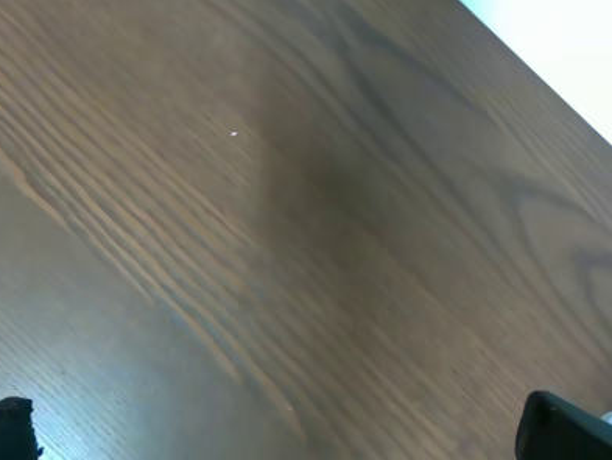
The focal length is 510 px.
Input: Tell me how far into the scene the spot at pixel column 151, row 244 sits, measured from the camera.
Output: About 34.4 cm.
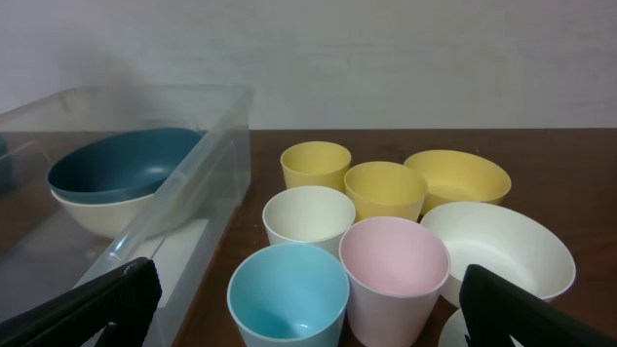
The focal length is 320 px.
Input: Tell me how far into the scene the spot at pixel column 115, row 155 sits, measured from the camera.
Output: About 41.1 cm.
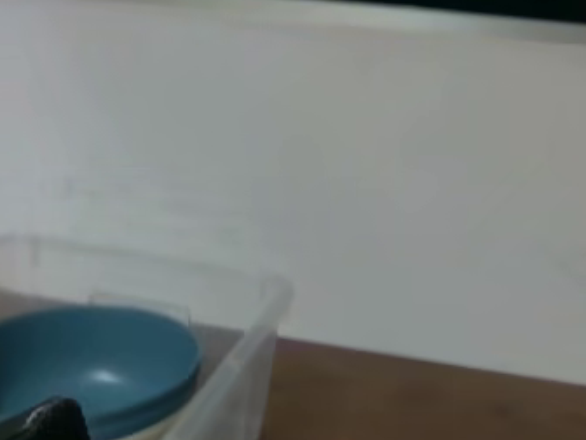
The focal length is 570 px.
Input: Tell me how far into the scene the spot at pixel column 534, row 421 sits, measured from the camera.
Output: About 52.4 cm.
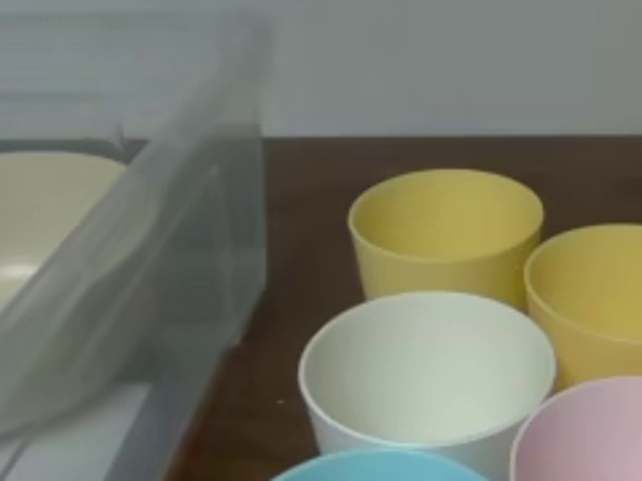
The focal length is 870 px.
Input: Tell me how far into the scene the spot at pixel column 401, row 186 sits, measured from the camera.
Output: About 36.7 cm.
